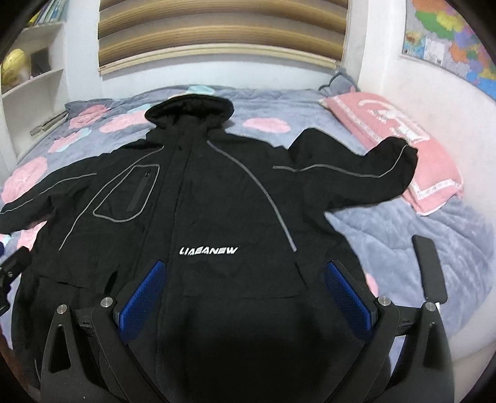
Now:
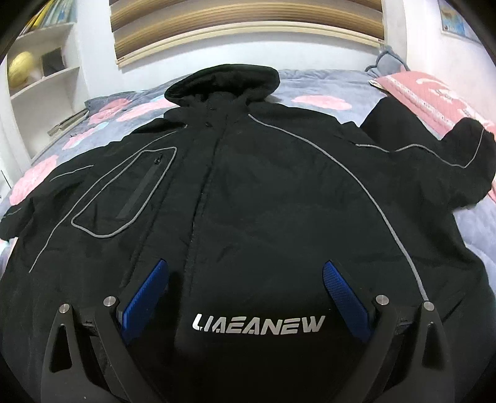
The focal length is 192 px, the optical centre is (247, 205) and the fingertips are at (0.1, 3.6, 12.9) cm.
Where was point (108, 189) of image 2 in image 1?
[115, 192]
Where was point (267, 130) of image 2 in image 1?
[218, 155]
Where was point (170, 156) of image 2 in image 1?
[156, 171]
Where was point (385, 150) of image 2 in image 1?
[293, 170]
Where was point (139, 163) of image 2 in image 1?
[133, 174]
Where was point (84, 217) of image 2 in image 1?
[102, 209]
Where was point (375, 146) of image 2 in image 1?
[287, 167]
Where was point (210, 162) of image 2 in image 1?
[182, 177]
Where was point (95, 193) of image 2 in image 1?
[105, 194]
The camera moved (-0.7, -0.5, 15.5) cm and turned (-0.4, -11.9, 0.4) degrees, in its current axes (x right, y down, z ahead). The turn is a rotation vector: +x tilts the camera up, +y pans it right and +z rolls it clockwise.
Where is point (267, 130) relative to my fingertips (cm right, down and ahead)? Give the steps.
Match in image 1: (218, 155)
Lens distortion: too large to triangulate
Depth by eye ~ 26.4 cm
Right of the camera ~ 2.9 cm
Down from the camera ~ -10.9 cm
From the fingertips = (right, down, depth) - fingertips = (2.9, -10.9, 26.4) - (0.1, 3.6, 12.9) = (2.8, -14.5, 13.5) cm
Between the fingers? no
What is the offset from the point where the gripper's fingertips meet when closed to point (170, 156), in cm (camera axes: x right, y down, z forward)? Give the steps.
Match in image 1: (156, 171)
Lens distortion: too large to triangulate
Depth by eye ~ 24.7 cm
Right of the camera ~ -10.8 cm
Down from the camera ~ -7.0 cm
From the fingertips = (right, down, depth) - fingertips = (-10.8, -7.0, 24.7) - (0.1, 3.6, 12.9) = (-10.9, -10.6, 11.8) cm
Between the fingers? no
